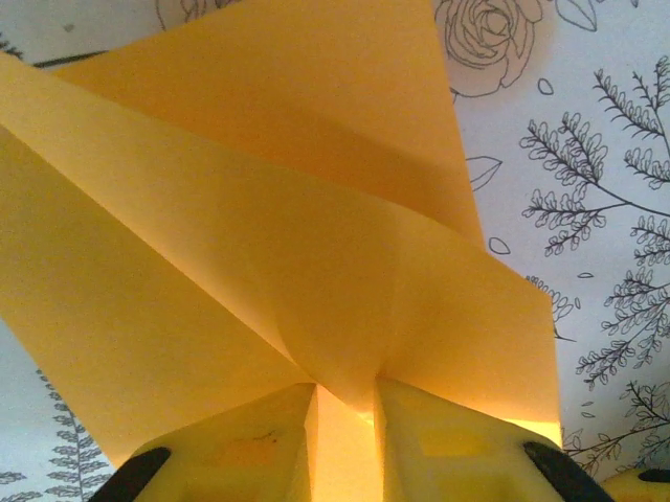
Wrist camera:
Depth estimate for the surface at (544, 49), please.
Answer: About 87 millimeters from the camera.
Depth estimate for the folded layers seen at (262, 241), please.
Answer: About 81 millimeters from the camera.
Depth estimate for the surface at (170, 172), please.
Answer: About 74 millimeters from the camera.
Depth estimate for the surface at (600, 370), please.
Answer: About 121 millimeters from the camera.
